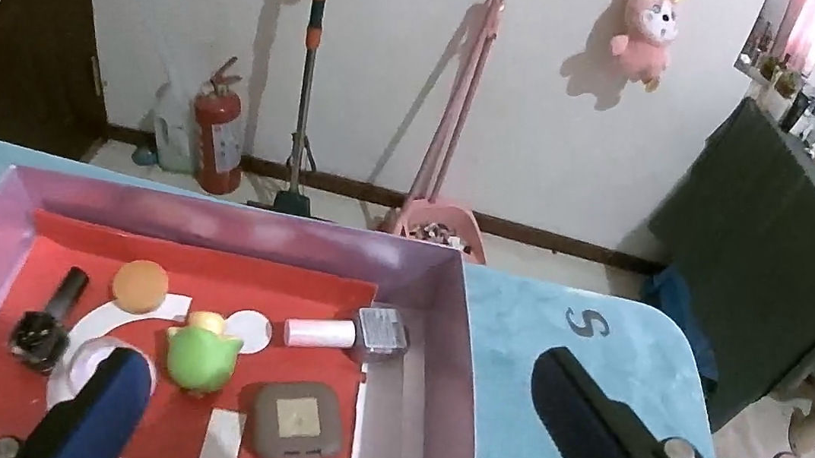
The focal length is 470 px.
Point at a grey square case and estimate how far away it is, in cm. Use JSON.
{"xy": [297, 423], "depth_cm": 23.4}
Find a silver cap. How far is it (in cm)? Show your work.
Position in the image: (343, 332)
Endpoints: (284, 333), (355, 334)
Size in the image = √((355 − 284)² + (334 − 333)²) = 71 px
True size ≈ 4.4 cm
Distance from the camera = focal length × true size ÷ size in the image = 470 × 4.4 ÷ 71 = 29.1 cm
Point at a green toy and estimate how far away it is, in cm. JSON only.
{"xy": [200, 355], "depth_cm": 24.2}
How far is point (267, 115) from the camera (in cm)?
127.3
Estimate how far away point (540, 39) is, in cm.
96.7
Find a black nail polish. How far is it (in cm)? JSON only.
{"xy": [39, 336], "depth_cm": 23.7}
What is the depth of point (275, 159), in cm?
137.6
